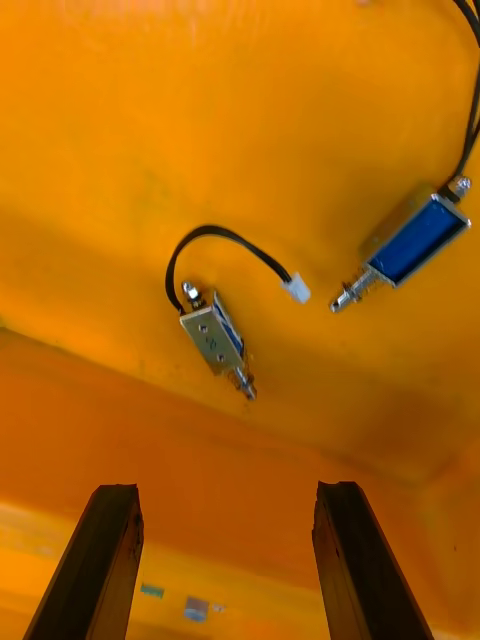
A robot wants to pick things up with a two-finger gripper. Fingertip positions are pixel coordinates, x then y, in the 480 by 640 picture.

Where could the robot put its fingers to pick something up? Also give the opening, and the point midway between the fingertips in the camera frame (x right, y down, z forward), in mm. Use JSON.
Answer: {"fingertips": [[171, 334], [253, 303]], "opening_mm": 36, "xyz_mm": [-7, 4, 154]}

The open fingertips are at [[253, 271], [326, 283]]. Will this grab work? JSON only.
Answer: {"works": false, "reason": "slips"}

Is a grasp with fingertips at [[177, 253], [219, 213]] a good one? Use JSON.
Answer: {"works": false, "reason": "misses"}

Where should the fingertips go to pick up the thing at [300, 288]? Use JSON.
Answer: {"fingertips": [[262, 300], [319, 252]]}

